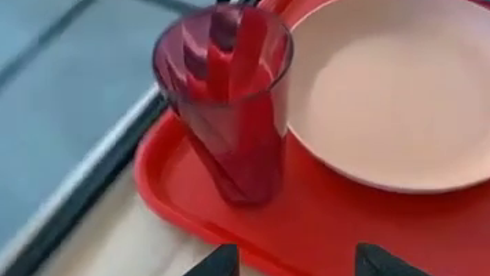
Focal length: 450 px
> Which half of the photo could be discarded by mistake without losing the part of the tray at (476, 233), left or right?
Left
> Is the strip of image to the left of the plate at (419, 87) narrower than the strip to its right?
No
